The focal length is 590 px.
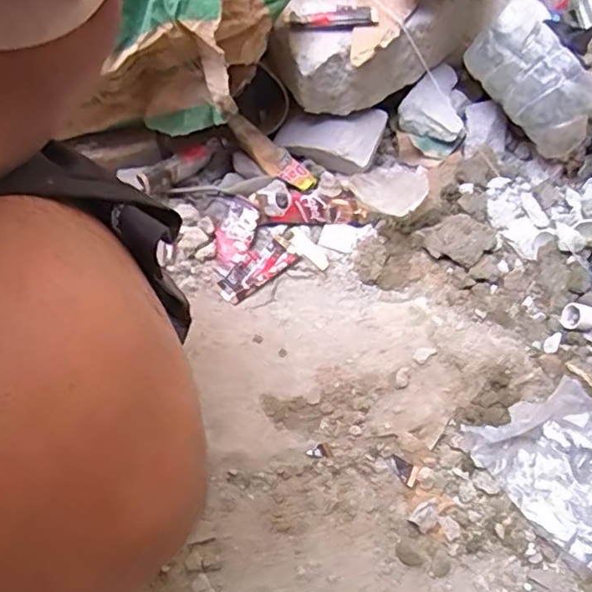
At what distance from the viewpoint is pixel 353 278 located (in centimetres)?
63.6

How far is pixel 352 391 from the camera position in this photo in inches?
22.56

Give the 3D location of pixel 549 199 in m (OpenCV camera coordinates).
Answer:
(0.289, -0.108, 0.663)

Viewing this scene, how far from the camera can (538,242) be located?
61.9cm

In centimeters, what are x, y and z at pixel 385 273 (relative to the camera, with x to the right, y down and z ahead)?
(9.8, -2.3, 63.1)

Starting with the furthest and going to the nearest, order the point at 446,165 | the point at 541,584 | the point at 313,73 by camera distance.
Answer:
1. the point at 446,165
2. the point at 313,73
3. the point at 541,584

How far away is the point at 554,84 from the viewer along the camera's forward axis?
60.6 centimetres

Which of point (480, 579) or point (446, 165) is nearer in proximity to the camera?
point (480, 579)

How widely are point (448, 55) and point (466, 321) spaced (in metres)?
0.303

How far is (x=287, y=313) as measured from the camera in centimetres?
62.4

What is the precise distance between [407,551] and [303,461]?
125mm

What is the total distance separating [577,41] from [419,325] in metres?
0.402

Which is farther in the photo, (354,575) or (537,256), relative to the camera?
(537,256)

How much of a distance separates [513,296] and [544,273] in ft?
0.131

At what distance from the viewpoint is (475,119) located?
2.252 feet

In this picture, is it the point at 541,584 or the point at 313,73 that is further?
the point at 313,73

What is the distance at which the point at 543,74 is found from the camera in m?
0.608

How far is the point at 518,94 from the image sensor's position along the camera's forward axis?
0.628 m

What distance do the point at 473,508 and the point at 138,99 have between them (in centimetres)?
51.9

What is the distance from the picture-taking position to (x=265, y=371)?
588mm

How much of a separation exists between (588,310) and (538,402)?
0.108m

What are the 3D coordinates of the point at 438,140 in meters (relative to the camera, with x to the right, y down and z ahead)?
(0.163, -0.173, 0.674)

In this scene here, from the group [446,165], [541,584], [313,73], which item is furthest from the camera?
[446,165]
